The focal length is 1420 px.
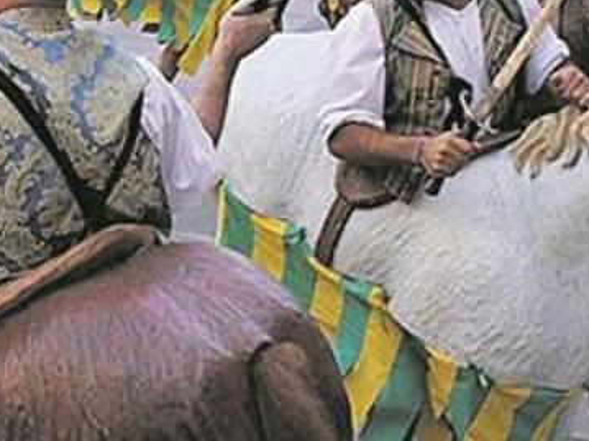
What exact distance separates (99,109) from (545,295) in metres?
1.58

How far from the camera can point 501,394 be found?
153 inches

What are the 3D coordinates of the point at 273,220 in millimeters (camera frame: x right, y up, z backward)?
(-66, 0, -4364)

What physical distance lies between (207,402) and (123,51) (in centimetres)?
75

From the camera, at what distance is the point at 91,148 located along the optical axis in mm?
2607

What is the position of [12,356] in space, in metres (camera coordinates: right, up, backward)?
(-0.52, -0.25, -2.60)

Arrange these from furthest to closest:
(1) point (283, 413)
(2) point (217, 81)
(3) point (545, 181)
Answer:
(3) point (545, 181)
(2) point (217, 81)
(1) point (283, 413)

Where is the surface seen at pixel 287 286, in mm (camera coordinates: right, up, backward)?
(-21, -196, -4271)

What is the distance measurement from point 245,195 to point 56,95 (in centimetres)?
198

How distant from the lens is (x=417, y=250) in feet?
12.9

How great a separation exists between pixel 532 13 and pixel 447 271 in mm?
784

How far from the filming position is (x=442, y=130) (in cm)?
388

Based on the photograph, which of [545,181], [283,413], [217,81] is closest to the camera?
[283,413]

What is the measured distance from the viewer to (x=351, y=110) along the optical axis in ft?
12.4

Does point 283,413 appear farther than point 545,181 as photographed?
No

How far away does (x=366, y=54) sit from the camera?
3.79m

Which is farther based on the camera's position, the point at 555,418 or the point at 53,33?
the point at 555,418

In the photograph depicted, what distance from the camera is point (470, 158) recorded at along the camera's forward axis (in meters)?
3.82

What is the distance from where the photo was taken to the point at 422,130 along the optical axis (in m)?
3.87

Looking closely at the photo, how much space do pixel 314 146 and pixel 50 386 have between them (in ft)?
6.43

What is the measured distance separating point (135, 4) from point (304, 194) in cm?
427

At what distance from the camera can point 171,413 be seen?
2466 mm

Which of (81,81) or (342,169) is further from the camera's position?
(342,169)
